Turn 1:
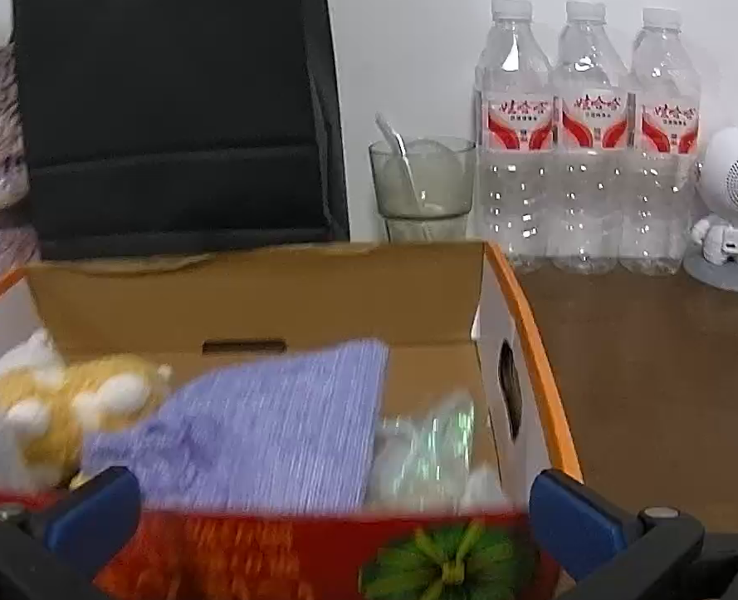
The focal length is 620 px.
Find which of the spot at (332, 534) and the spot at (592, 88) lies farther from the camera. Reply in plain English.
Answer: The spot at (592, 88), it's more distant.
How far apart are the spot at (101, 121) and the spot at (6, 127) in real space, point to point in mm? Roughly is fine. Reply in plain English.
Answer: Just about 118 millimeters.
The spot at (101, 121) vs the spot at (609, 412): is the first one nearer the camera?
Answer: No.
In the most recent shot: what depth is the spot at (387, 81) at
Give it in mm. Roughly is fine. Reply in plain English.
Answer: It's about 517 millimeters away.
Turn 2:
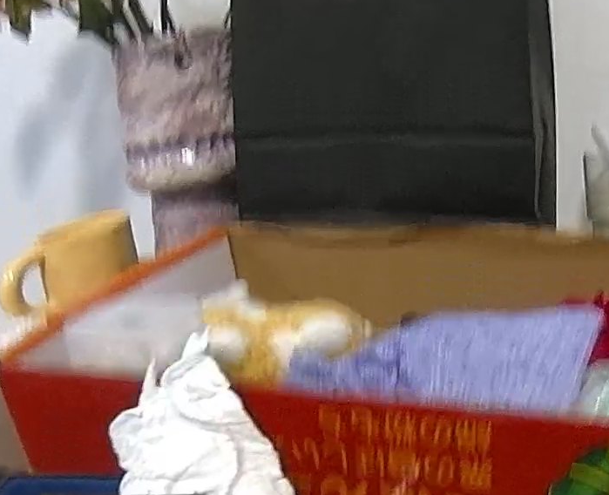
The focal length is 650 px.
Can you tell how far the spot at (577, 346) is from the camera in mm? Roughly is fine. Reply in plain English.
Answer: Somewhere near 233 millimeters.
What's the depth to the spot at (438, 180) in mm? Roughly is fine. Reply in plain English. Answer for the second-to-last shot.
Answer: Estimated at 500 millimeters.
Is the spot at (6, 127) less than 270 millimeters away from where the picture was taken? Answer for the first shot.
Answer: No.
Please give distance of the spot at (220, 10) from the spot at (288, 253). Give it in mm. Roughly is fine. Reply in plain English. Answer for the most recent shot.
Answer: 346 millimeters or so.
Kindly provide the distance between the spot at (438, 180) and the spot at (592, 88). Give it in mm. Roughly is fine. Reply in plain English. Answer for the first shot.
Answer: Just about 149 millimeters.
